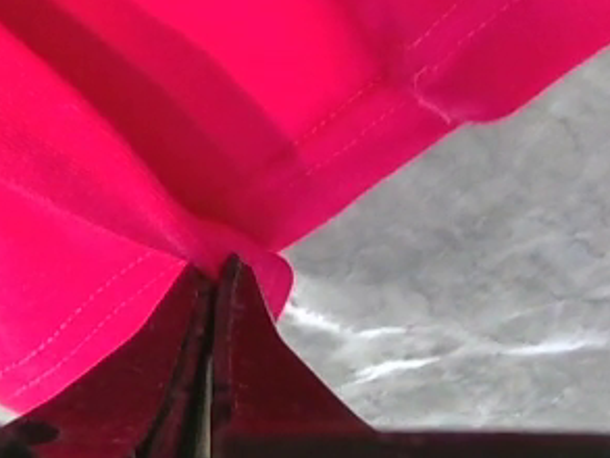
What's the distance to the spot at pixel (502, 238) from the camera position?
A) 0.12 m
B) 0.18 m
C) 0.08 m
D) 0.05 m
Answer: B
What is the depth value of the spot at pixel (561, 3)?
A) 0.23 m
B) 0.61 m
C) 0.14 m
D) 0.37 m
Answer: C
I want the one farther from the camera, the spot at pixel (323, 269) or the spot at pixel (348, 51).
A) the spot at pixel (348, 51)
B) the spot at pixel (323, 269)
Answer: B
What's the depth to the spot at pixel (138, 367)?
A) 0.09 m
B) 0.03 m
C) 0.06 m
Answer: A
